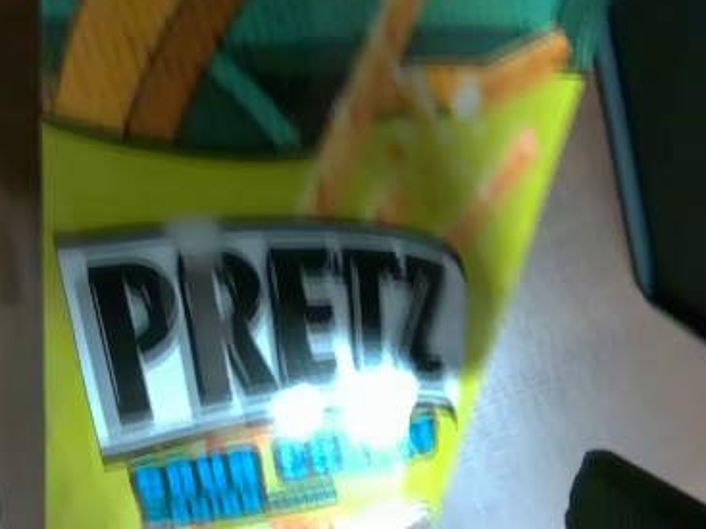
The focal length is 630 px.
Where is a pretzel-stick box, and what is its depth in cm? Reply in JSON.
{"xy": [314, 83], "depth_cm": 8.6}
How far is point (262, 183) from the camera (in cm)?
9.0
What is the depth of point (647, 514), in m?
0.076
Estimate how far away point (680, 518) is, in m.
0.071
